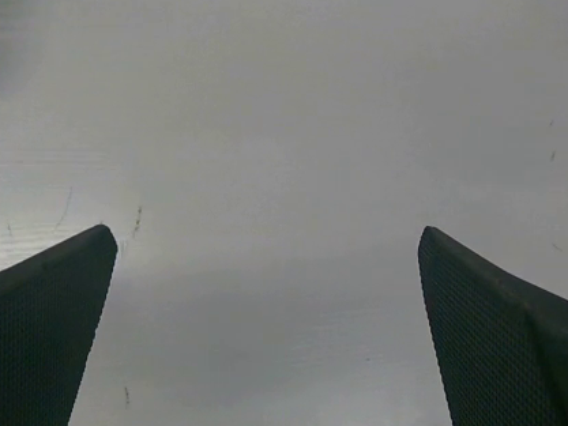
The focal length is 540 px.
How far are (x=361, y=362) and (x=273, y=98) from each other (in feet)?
0.790

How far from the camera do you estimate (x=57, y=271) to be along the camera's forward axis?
11.3cm

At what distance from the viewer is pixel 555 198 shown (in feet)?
1.825

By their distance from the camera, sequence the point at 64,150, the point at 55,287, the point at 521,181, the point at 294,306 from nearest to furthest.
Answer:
the point at 55,287 → the point at 64,150 → the point at 294,306 → the point at 521,181

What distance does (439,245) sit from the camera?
0.128 m

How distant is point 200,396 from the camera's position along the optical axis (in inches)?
16.57

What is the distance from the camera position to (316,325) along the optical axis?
1.499 feet

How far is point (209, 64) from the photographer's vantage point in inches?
17.80

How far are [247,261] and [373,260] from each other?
0.116 metres

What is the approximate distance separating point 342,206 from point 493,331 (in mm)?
382

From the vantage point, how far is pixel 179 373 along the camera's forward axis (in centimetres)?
41.8

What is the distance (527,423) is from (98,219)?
37.5 cm

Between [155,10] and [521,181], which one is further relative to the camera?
[521,181]

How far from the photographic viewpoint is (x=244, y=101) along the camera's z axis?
459mm

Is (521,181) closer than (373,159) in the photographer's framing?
No

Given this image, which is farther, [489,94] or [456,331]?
[489,94]

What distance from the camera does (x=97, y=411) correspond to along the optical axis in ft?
1.301

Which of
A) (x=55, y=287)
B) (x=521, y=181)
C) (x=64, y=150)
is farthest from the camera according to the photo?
(x=521, y=181)

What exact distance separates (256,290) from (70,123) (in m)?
0.199

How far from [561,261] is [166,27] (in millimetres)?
449

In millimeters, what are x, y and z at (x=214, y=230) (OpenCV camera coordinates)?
(-56, 14, 438)

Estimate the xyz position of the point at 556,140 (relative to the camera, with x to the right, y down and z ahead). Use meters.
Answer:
(0.292, -0.078, 0.567)

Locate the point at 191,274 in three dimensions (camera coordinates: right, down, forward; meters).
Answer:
(-0.073, 0.048, 0.429)
